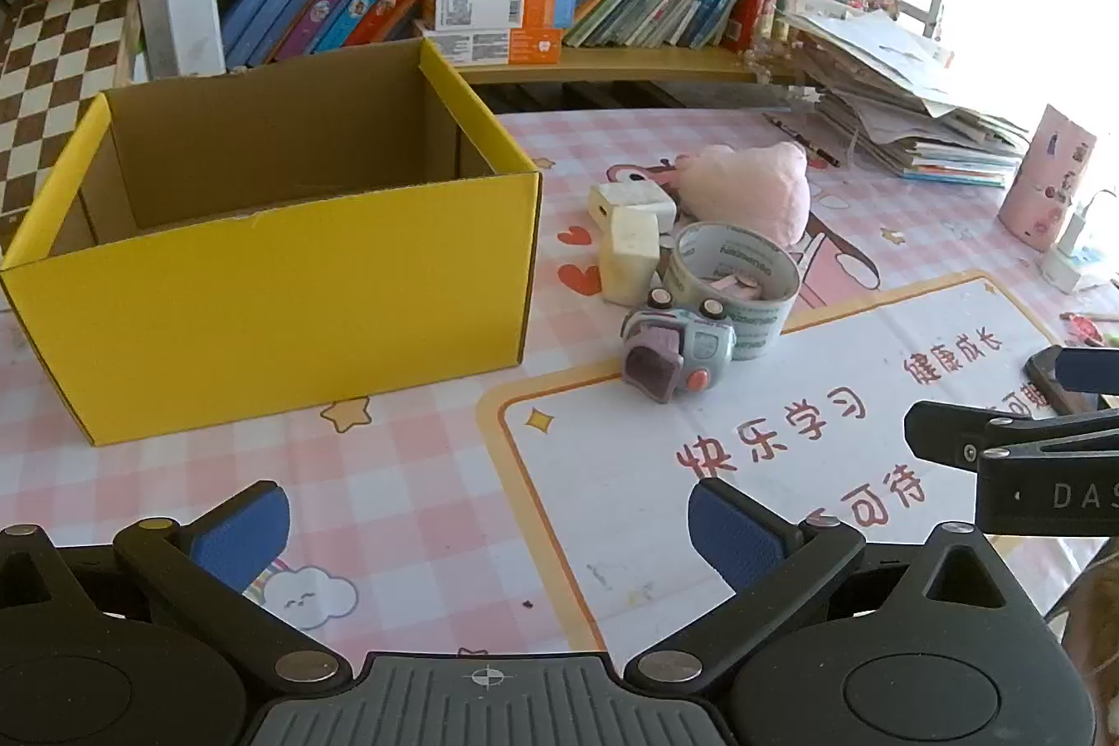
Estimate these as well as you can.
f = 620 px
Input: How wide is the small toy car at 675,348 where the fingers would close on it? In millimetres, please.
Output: 58
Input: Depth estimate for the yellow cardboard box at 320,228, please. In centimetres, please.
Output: 23.9
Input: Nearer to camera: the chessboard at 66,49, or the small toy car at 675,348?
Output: small toy car
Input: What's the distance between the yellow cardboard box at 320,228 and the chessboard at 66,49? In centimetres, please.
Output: 39.5
